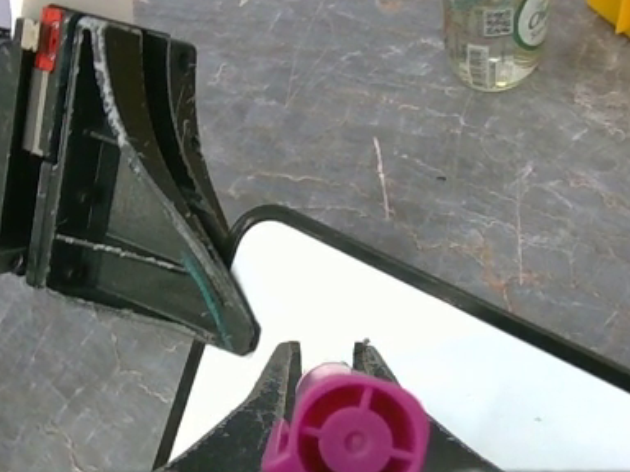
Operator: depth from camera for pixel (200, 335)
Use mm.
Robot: From where the picture was taken, pixel (200, 335) is about 232mm away.
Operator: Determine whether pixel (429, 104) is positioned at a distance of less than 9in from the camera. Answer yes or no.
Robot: No
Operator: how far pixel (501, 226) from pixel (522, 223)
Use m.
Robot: Pixel (501, 226) and pixel (522, 223) sit about 0.012m from each other.
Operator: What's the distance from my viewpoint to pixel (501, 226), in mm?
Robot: Pixel (501, 226) appears at a camera distance of 371mm.
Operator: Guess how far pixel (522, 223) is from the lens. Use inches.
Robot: Pixel (522, 223) has a depth from the camera of 14.5in.
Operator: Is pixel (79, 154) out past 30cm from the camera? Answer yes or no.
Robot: No
